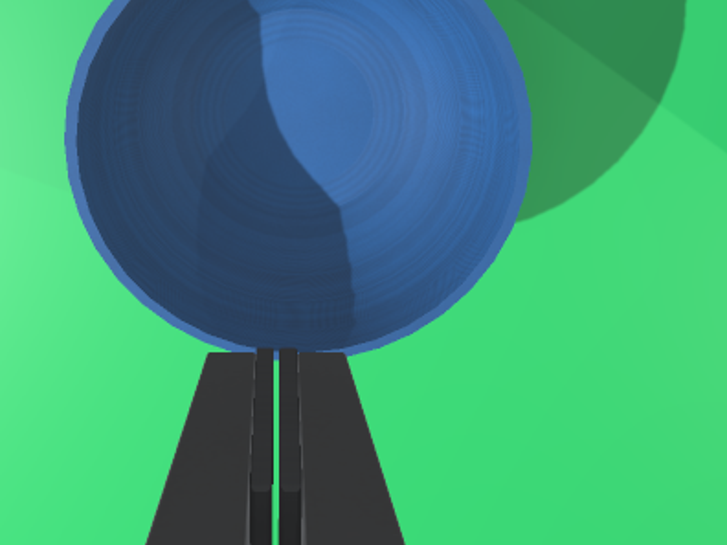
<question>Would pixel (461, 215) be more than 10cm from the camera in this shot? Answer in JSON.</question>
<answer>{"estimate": true}</answer>
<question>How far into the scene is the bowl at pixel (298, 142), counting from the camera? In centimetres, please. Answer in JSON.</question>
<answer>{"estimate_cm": 24.2}</answer>
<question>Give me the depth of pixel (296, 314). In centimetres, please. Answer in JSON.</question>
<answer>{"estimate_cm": 23.5}</answer>
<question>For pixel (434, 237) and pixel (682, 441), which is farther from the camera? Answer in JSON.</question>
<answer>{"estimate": "pixel (682, 441)"}</answer>
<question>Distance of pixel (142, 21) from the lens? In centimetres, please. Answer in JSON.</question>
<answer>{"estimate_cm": 19.8}</answer>
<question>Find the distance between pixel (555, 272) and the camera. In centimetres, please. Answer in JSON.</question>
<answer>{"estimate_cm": 27.2}</answer>
